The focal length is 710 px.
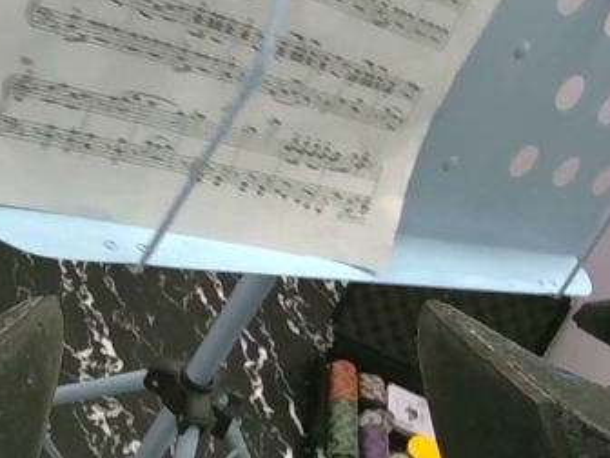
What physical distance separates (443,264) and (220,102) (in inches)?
6.93

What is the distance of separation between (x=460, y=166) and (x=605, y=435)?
296mm

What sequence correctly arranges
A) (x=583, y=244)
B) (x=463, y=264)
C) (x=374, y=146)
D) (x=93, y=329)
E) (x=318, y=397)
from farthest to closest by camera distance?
1. (x=318, y=397)
2. (x=93, y=329)
3. (x=583, y=244)
4. (x=463, y=264)
5. (x=374, y=146)

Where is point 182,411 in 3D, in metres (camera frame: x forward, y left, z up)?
(0.480, 0.084, -0.125)

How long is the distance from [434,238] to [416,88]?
0.10 metres

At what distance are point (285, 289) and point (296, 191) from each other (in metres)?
0.78

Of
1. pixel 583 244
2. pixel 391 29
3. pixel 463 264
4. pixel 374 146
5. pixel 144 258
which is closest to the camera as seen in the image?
pixel 144 258

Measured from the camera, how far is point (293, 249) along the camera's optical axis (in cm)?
32.4

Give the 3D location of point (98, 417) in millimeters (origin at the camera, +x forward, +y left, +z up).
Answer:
(747, 221, -202)

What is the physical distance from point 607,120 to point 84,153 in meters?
0.29

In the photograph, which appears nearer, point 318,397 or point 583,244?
point 583,244

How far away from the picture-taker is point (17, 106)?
24.0cm

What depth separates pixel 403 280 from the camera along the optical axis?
356 millimetres

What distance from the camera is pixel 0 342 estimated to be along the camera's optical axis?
0.361 feet

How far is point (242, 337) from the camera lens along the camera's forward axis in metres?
0.96

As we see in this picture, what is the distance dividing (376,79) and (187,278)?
28.57 inches

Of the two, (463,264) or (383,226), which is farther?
(463,264)

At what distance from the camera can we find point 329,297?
1.13 m

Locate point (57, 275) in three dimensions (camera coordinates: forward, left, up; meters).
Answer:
(0.871, 0.311, -0.058)

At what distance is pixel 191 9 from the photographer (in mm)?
251

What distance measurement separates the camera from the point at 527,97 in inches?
14.18

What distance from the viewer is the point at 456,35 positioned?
1.025 ft

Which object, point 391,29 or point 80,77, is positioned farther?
point 391,29
